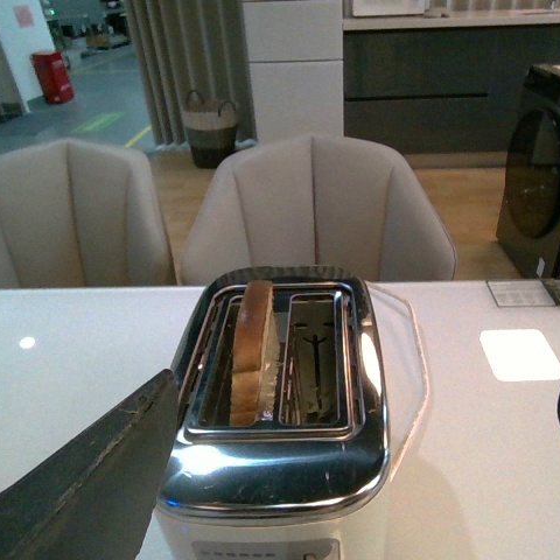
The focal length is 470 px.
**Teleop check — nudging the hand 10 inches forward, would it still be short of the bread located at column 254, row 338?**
no

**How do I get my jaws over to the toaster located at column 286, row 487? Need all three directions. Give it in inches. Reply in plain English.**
Relative to the gripper's fingertips, the toaster located at column 286, row 487 is positioned 1.2 inches to the left, 6.1 inches down and 3.5 inches forward.

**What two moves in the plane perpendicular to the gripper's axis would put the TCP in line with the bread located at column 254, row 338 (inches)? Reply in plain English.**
To line the gripper up with the bread located at column 254, row 338 in its own frame, it should move 2.3 inches to the left and 4.7 inches down.

